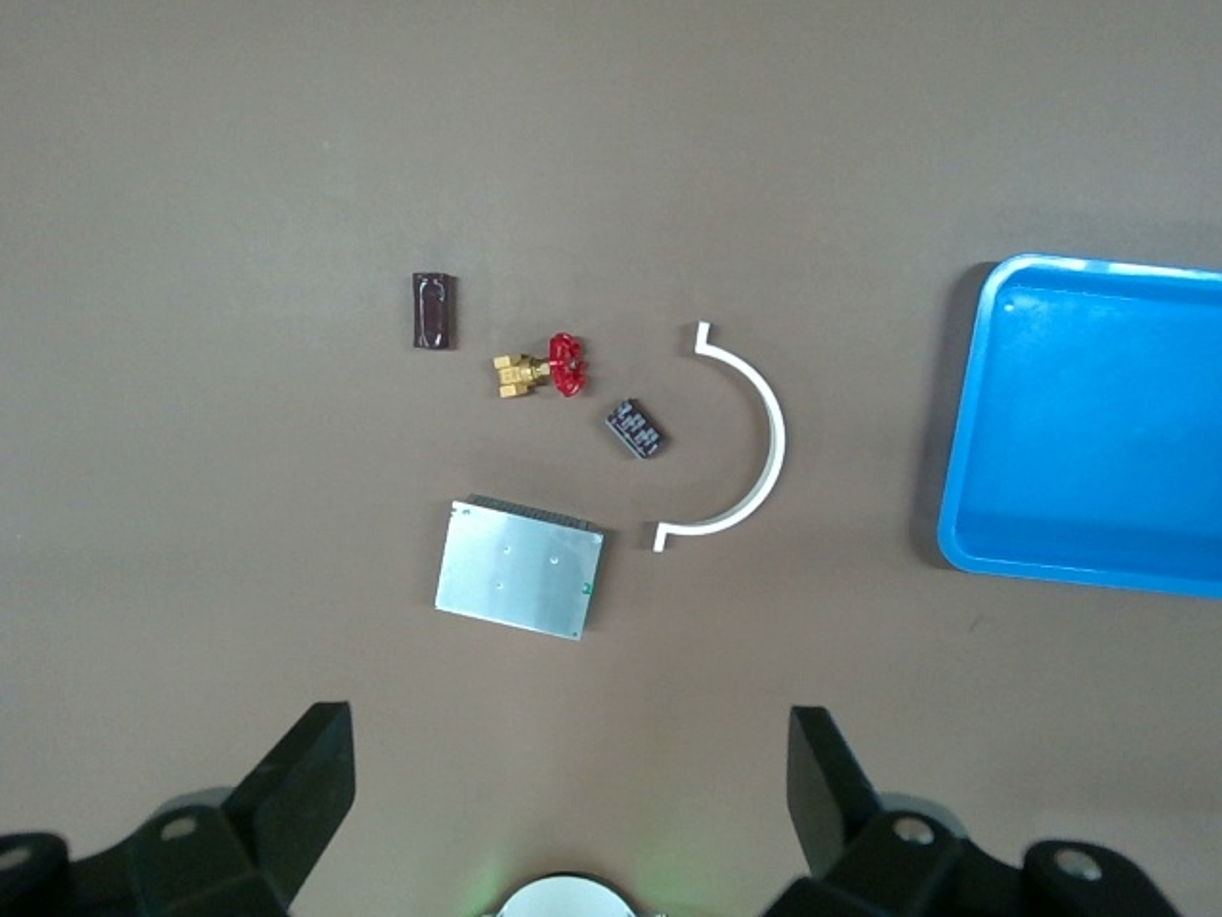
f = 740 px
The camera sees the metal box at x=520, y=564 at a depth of 0.63 metres.
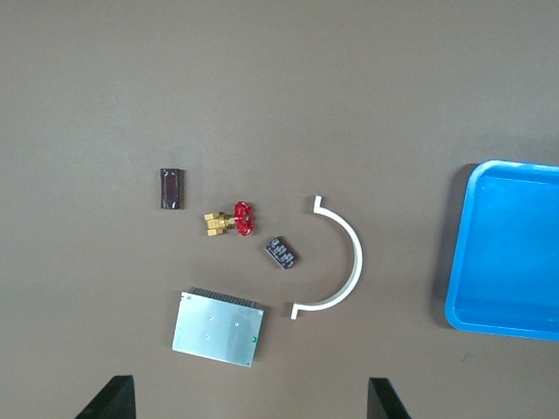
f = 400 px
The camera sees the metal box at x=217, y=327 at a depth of 0.62 metres.
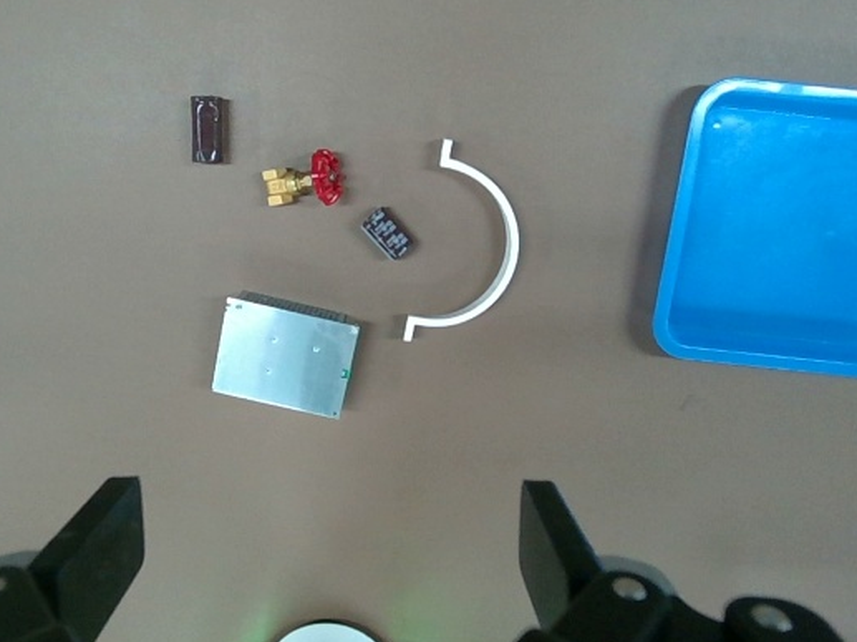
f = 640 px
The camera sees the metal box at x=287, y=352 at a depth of 0.63 metres.
